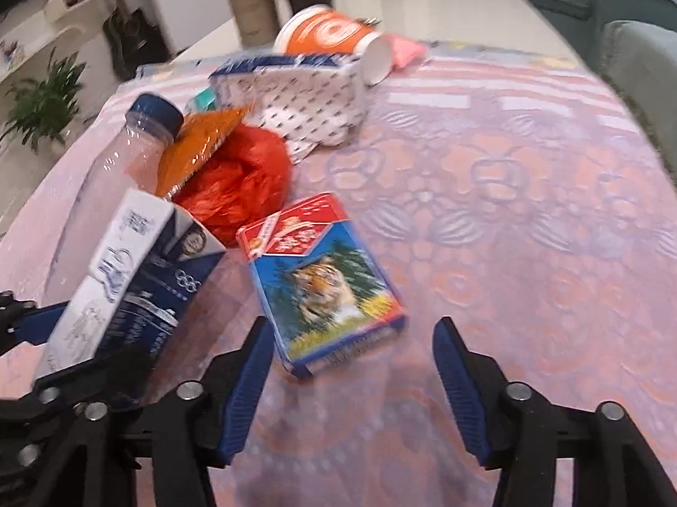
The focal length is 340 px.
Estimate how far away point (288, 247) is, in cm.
17.3
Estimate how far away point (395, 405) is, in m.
0.136
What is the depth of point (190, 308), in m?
0.177
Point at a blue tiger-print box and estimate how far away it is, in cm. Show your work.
Pixel: (328, 299)
Edge pixels: (263, 307), (372, 258)
Apparent size = sqrt((372 - 263)**2 + (307 - 258)**2) = 120 px
Physical size ~ 5.7 cm
Distance = focal length * physical size / apparent size = 340 * 5.7 / 120 = 16.1 cm
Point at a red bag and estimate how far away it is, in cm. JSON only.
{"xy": [242, 183], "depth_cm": 19.0}
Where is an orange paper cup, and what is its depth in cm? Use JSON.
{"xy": [319, 29], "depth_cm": 29.1}
